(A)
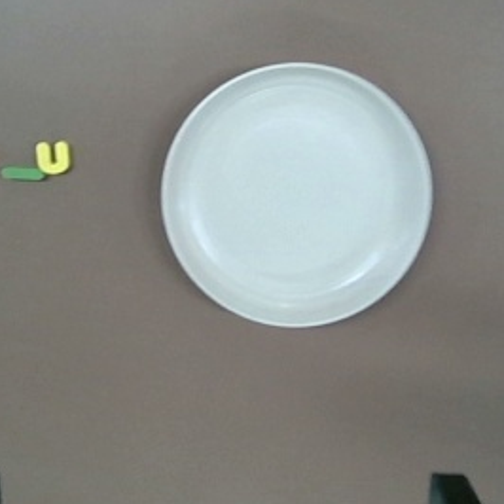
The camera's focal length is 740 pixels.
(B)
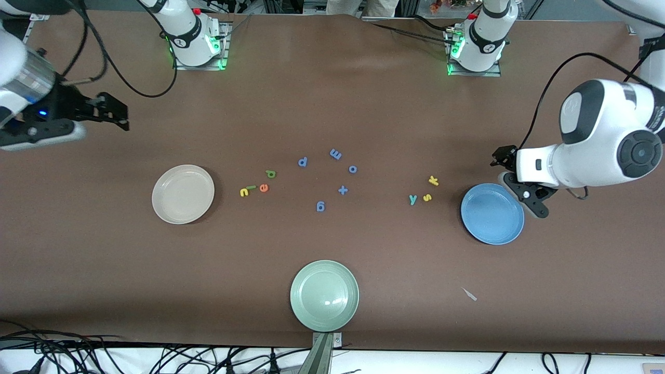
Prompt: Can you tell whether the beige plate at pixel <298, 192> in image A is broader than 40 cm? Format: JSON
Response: {"result": false}

